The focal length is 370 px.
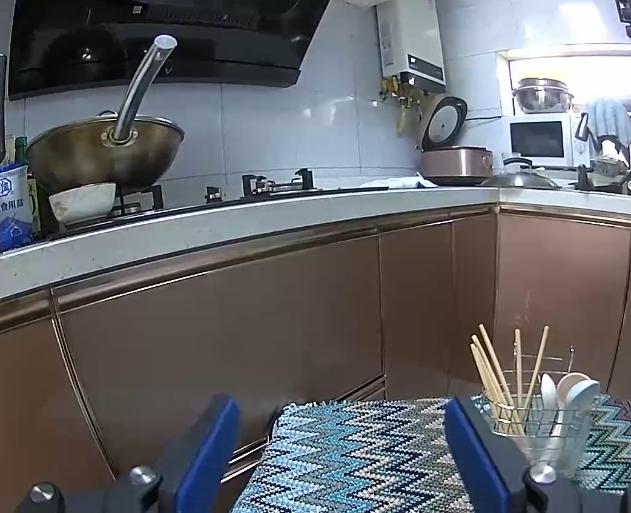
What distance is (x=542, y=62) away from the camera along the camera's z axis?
1.363m

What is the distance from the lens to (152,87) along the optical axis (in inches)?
36.41

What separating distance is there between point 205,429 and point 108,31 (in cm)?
96.6

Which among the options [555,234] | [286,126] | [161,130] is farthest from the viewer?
[286,126]

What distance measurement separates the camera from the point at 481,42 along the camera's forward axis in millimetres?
1494

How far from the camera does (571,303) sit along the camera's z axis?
3.061 feet

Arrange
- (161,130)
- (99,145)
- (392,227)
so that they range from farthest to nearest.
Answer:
(392,227) → (161,130) → (99,145)

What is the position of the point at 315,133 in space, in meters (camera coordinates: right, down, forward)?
(-0.006, -0.453, 1.314)

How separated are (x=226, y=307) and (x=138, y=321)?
130 mm

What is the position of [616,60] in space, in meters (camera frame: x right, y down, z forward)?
(1.295, -0.945, 1.078)

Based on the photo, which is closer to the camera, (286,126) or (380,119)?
(286,126)

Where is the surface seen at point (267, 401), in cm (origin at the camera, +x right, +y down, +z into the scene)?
(-8.2, 23.5, 57.5)

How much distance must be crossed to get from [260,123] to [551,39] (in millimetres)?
1367

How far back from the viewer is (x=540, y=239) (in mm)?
992

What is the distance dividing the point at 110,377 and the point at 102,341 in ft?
0.160

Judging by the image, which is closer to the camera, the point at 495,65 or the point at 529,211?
the point at 529,211

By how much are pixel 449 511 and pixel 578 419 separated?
0.608 feet

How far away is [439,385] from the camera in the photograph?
0.959 meters

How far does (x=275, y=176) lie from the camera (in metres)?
1.225

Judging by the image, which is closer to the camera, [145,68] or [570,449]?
[570,449]

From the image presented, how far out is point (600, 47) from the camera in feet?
3.552

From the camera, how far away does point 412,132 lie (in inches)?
64.45

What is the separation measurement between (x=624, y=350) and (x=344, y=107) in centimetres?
131.5
